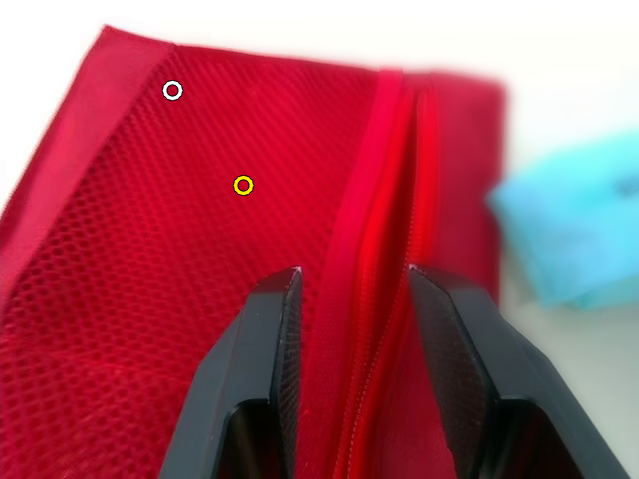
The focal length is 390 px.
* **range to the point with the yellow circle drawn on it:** 5.7 inches.
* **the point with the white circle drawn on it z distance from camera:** 6.5 inches.
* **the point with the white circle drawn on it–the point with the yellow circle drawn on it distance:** 2.3 inches.
